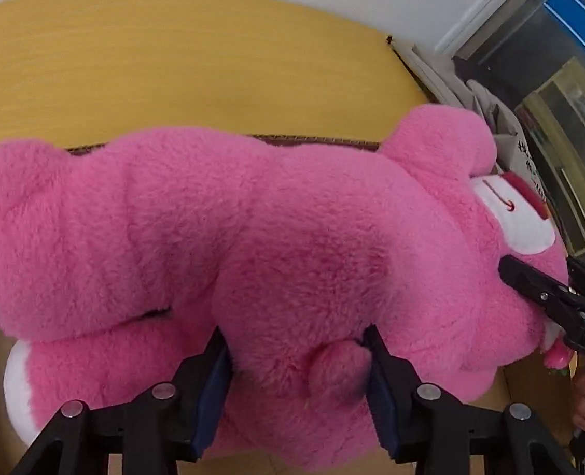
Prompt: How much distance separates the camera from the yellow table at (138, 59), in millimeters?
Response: 255

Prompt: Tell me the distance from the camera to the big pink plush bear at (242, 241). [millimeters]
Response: 102

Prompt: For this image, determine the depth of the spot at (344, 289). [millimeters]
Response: 98

